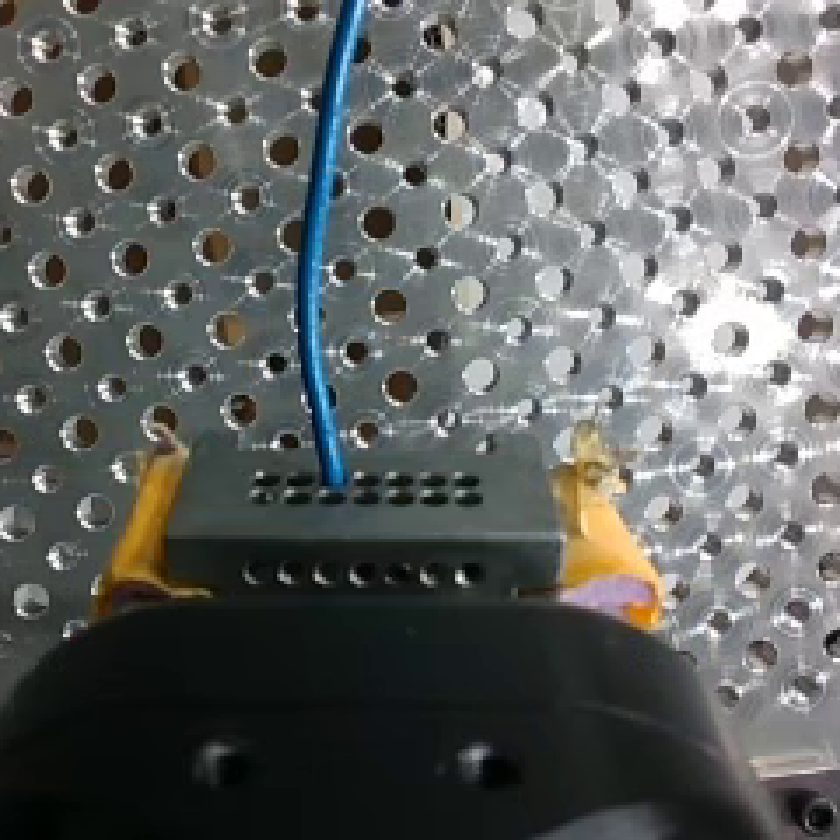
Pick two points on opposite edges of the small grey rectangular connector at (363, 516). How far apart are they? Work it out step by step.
Physical span: about 4.2 cm
Endpoints: (173, 516), (558, 516)
Apparent span = 558 - 173 = 385 px
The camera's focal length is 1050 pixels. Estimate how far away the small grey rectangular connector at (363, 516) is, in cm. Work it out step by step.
Distance = focal length * physical span / apparent span = 1050 * 4.2 / 385 = 11.5 cm
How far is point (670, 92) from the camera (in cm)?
24.3
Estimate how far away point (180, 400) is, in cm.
25.6
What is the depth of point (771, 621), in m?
0.26
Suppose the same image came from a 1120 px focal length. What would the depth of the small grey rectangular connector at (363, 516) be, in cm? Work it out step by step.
Distance = focal length * physical span / apparent span = 1120 * 4.2 / 385 = 12.2 cm
